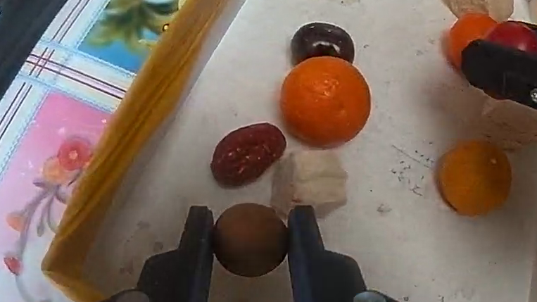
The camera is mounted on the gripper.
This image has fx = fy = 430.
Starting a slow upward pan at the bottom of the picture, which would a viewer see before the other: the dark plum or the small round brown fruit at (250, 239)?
The small round brown fruit

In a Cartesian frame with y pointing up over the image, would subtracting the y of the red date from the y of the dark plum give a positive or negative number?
Positive

